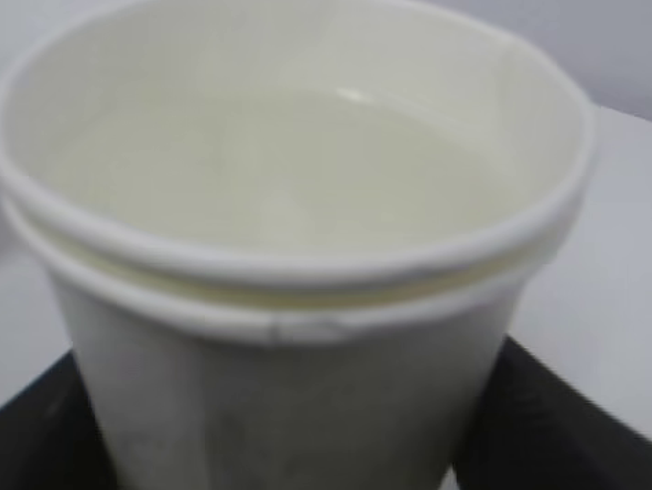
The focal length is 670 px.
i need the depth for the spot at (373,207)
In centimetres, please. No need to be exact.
It's roughly 11 centimetres from the lens.
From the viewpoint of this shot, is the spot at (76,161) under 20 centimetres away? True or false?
True.
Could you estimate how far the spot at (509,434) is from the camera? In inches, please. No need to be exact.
The camera is 4 inches from the spot at (509,434).
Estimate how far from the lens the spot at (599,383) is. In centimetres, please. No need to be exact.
The depth is 17 centimetres.
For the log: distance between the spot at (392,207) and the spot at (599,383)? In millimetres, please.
They're about 93 millimetres apart.
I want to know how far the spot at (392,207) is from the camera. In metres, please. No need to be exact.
Maybe 0.11 metres.
